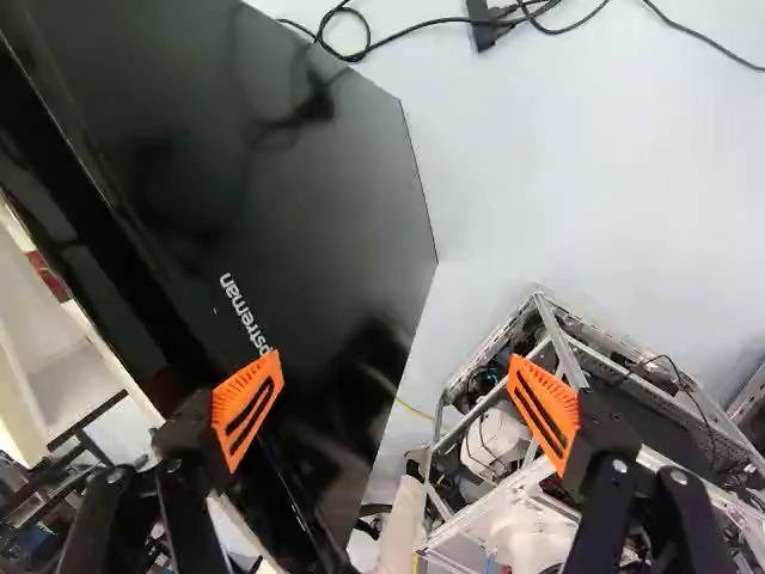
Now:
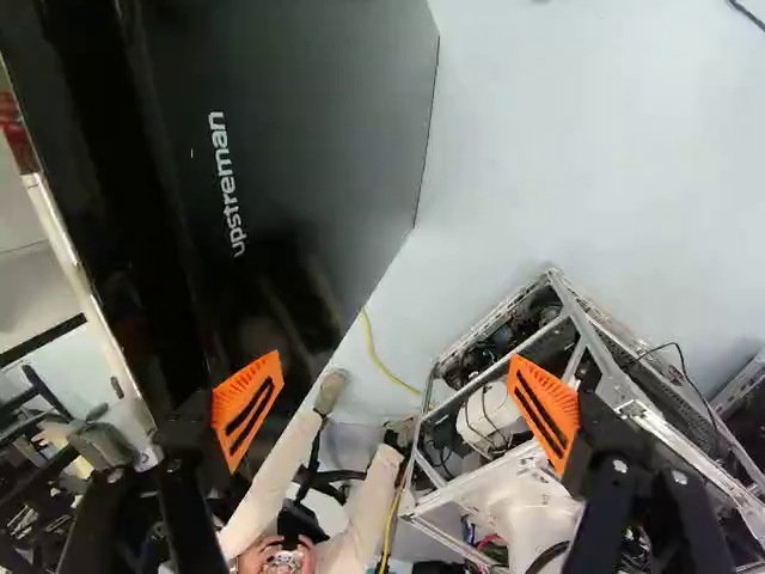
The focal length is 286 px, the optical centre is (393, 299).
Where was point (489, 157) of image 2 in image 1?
[462, 195]
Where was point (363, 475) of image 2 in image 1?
[390, 508]
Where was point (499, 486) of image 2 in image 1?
[499, 515]
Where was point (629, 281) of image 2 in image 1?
[621, 292]
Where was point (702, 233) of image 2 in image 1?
[685, 238]
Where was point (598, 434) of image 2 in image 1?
on the gripper
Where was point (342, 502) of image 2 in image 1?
[375, 537]
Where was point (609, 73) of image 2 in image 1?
[560, 107]
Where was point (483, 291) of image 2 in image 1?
[479, 316]
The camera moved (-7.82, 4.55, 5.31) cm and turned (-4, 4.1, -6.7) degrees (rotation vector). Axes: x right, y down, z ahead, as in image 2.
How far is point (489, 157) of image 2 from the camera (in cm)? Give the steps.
Match in image 1: (462, 195)
Lens distortion: small
Corrected for the turn = (462, 195) rotated by (4, -4.1, 6.7) degrees = (455, 182)
Parallax in x = 455 - 489 = -34 px
Pixels from centre = 455 - 393 = 62 px
Depth = (focal length * move right - pixels from centre * move ahead) / parallax = (286 * (-7.82) - 62 * 5.31) / (-34) = (-2236.52 - 329.22) / (-34) = -2565.74 / (-34) = 75.5 cm
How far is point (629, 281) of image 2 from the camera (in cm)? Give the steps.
Match in image 1: (621, 292)
Lens distortion: small
Corrected for the turn = (621, 292) rotated by (4, -4.1, 6.7) degrees = (590, 297)
Parallax in x = 590 - 629 = -39 px
Pixels from centre = 590 - 393 = 197 px
Depth = (focal length * move right - pixels from centre * move ahead) / parallax = (286 * (-7.82) - 197 * 5.31) / (-39) = (-2236.52 - 1046.07) / (-39) = -3282.59 / (-39) = 84.2 cm
